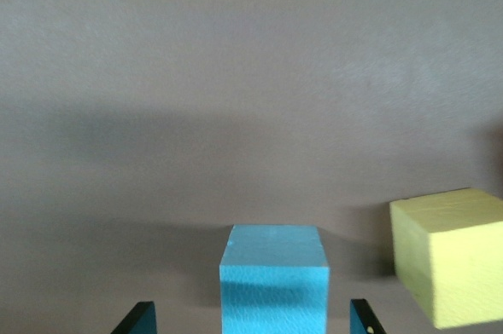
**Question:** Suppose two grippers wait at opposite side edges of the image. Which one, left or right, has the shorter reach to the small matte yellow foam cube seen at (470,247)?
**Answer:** right

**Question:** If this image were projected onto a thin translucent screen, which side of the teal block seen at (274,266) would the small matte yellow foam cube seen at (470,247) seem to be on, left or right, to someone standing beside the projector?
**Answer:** right

